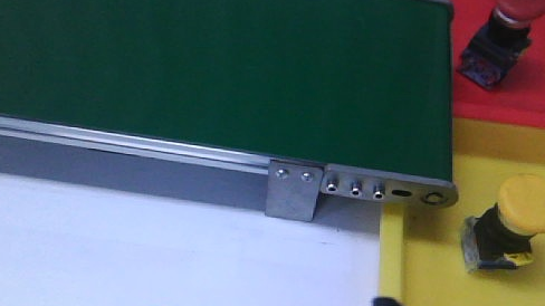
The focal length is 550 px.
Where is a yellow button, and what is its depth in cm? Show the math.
Location: (532, 207)
Opposite edges: (531, 174), (531, 233)
Span in the image = 233 − 174 = 59 px
Real span ≈ 3.5 cm
Depth = focal length × real span / span in the image = 550 × 3.5 / 59 = 32.6 cm
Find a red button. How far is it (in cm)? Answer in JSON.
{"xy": [522, 0], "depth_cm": 39.0}
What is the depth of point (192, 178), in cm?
39.9
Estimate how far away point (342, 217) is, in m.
0.389
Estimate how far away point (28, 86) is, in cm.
34.3
